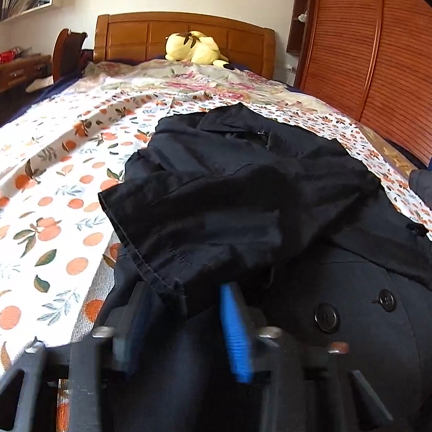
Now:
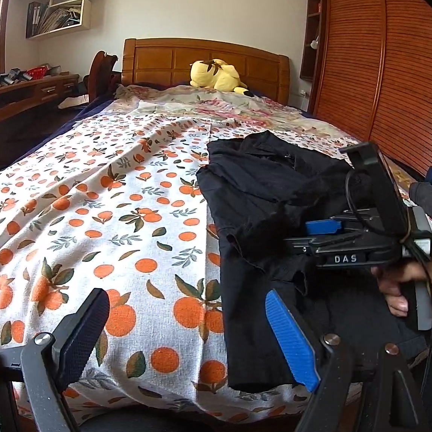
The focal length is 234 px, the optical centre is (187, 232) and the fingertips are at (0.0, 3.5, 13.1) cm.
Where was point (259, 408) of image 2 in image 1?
out of view
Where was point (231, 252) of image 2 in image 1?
[121, 296]
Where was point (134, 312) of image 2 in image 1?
out of view
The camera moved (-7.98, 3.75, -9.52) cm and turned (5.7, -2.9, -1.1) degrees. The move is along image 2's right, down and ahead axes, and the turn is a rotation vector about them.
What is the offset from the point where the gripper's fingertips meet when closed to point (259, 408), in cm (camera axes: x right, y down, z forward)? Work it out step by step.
In image 1: out of view, so can't triangulate
Depth by eye ≈ 15.9 cm
Right of the camera ≈ 6.6 cm
Down from the camera ≈ 15.9 cm
From the fingertips = (right, down, depth) - fingertips = (6.6, 15.9, 15.9) - (0.0, 3.5, 13.1) = (6.6, 12.4, 2.8) cm
Between the fingers? no
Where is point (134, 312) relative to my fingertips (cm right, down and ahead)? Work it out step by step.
In image 1: out of view, so can't triangulate
Depth by eye ≈ 17.1 cm
Right of the camera ≈ -4.1 cm
Down from the camera ≈ 6.2 cm
From the fingertips = (right, down, depth) - fingertips = (-4.1, 6.2, 17.1) - (0.0, 3.5, 13.1) = (-4.1, 2.7, 4.0) cm
Between the fingers? no
